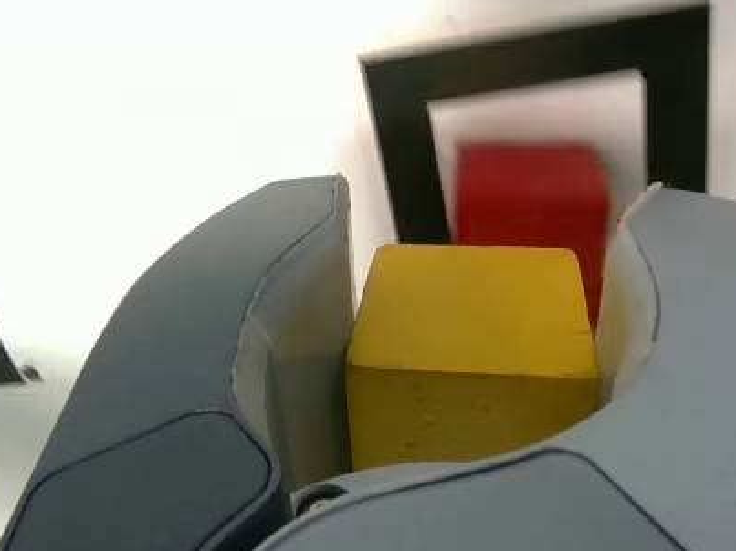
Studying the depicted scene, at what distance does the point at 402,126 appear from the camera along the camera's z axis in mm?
219

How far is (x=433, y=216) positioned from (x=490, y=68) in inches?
2.03

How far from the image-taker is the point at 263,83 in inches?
8.52

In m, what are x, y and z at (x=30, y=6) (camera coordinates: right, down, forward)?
(-0.104, -0.083, 0.212)

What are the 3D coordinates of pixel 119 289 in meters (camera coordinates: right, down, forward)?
(-0.093, 0.005, 0.266)

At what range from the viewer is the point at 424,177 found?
0.745ft

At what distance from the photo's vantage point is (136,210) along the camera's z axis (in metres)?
0.25

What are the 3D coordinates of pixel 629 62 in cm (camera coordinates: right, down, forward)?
(7.4, -6.0, 20.1)

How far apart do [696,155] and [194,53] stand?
0.506 ft

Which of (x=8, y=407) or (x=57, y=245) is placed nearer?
(x=57, y=245)

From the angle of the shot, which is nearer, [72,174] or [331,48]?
[331,48]

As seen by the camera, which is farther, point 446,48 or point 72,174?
point 72,174

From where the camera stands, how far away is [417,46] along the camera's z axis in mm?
205

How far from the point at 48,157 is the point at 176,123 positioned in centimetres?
5.0

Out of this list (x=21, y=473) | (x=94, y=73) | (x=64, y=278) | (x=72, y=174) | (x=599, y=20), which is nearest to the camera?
(x=599, y=20)

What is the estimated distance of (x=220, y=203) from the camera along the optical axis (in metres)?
0.24

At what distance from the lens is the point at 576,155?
0.678 ft

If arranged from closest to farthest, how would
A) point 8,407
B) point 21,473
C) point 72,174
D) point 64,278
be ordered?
point 72,174
point 64,278
point 8,407
point 21,473

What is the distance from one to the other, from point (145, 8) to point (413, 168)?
0.312ft

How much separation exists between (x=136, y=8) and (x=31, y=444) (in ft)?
0.68

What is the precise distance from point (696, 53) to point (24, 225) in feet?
0.75

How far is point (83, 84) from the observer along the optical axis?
0.735ft

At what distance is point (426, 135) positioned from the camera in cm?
21.9
